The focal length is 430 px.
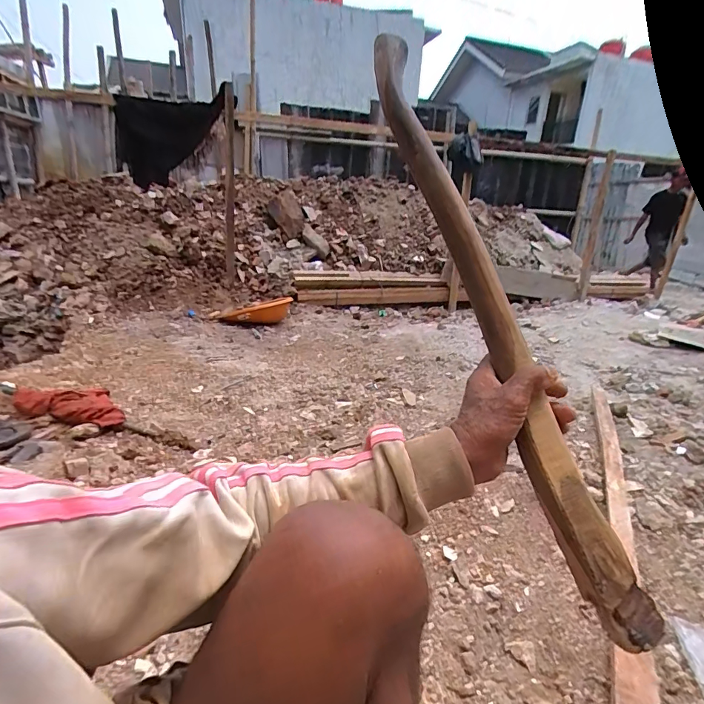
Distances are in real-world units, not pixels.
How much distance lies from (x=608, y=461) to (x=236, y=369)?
4.673ft

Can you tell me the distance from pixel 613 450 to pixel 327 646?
1397mm

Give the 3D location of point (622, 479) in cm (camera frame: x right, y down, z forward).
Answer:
(75.7, 35.5, 119.3)

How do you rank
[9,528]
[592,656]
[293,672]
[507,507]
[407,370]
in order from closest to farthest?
[9,528] → [293,672] → [592,656] → [507,507] → [407,370]

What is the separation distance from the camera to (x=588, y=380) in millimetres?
2319

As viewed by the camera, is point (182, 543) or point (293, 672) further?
point (182, 543)

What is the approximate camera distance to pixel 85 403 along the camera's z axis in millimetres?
1294

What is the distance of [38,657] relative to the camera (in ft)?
0.511

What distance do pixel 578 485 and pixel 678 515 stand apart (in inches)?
40.39

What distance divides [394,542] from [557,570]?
0.795m

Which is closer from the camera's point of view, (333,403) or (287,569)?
(287,569)

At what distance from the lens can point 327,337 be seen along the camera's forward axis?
2.682 metres

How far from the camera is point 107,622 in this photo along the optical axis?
231 mm

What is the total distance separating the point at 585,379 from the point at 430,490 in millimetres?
2296

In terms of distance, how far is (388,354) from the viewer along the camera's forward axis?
2459 mm

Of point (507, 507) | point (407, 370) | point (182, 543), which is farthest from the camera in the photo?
point (407, 370)

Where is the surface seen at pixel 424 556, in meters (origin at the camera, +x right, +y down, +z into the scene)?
(0.151, 0.427, 0.893)

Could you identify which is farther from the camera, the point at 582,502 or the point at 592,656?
the point at 592,656

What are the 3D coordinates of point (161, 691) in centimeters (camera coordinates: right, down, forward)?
(-14.7, 26.2, 32.9)

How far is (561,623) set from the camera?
0.771 m

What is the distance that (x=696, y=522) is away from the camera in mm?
1098

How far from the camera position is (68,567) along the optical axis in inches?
8.21

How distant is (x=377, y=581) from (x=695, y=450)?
162.7 cm
